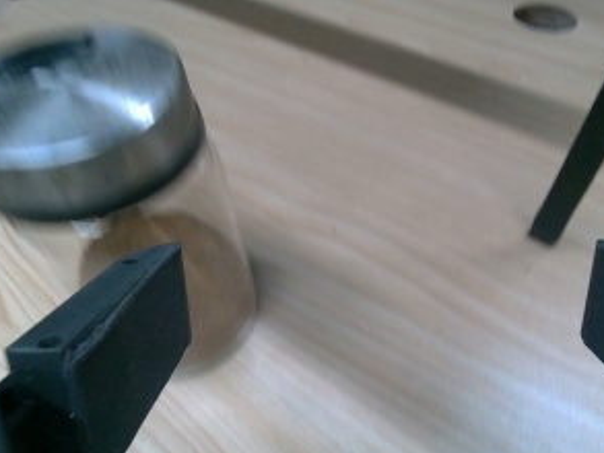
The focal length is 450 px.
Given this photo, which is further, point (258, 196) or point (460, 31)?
point (460, 31)

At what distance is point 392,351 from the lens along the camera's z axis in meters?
0.205

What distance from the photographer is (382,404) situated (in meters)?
0.191

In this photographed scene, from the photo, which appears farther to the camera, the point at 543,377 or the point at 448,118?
the point at 448,118

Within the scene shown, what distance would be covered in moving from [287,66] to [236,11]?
10.7cm

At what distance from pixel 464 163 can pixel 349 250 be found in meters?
0.100

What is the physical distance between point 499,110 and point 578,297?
0.493 ft

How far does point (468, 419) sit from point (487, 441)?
0.43 inches

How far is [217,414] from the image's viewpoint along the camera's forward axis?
0.197m

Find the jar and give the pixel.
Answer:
[114, 176]

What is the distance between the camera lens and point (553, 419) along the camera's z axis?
0.591 ft

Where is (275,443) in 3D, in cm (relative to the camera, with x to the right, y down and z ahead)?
(-1.1, 9.0, 18.7)

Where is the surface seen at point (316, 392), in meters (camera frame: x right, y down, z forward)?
(0.007, 0.073, 0.198)

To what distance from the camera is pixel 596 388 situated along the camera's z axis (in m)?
0.185

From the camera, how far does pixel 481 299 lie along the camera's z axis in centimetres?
21.7

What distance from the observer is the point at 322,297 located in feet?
0.741

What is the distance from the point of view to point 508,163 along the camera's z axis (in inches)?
10.74

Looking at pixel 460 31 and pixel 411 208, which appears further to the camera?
pixel 460 31
